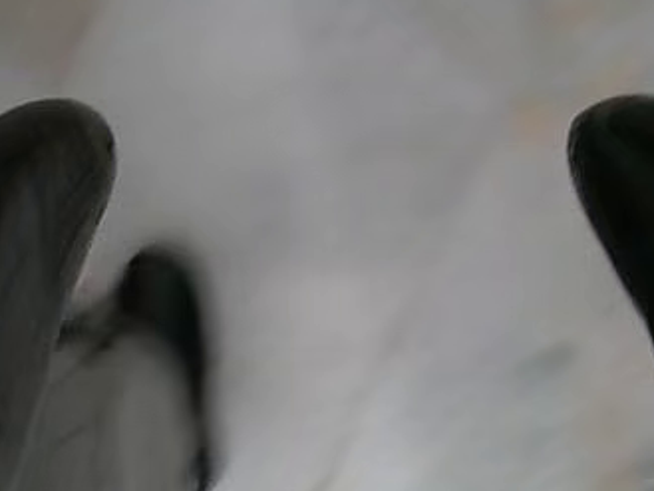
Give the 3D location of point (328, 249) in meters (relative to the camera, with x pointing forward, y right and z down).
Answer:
(0.649, 0.001, 0.003)

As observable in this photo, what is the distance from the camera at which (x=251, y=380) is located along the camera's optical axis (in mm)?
659

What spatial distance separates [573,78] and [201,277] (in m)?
0.33

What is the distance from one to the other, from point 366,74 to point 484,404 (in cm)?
27.6

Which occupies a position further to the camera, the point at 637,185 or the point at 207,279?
the point at 207,279

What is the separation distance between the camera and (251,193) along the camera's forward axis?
64.1 cm

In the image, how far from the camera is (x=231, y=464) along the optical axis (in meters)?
0.66

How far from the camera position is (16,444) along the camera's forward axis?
0.07 m

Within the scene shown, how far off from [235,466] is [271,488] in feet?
0.11

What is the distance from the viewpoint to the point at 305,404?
2.177 ft

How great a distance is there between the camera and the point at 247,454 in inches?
26.10

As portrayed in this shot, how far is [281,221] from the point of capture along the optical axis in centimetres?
64.5

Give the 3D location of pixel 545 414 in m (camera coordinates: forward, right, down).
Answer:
(0.673, 0.170, 0.131)

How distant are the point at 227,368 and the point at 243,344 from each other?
2.3 cm

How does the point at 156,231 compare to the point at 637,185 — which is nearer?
the point at 637,185

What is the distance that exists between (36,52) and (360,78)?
26.7cm

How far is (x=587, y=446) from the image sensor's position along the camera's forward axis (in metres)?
0.68

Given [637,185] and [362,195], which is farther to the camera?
[362,195]

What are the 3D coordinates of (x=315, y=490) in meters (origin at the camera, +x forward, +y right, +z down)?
(0.674, -0.011, 0.194)

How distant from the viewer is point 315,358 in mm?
659

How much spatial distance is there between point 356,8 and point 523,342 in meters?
0.29
